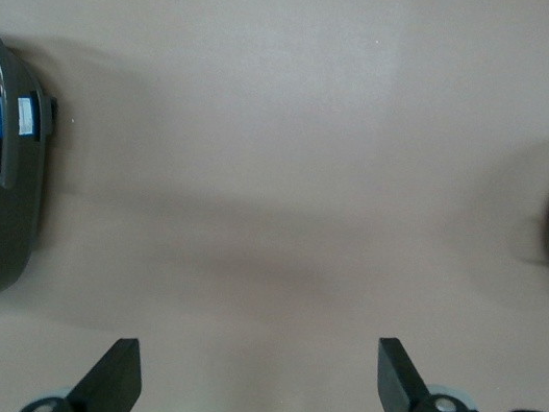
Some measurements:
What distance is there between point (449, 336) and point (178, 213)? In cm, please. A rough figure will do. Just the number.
46
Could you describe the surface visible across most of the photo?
It is a plain, smooth, greyish-beige surface with soft shadows across it.
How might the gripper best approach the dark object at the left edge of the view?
The camera should first be moved to the left so that the whole object can be seen before a grasp is attempted.
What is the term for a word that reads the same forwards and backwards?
A palindrome.
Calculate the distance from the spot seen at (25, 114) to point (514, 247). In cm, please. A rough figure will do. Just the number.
69
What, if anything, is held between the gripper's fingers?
Nothing at all.
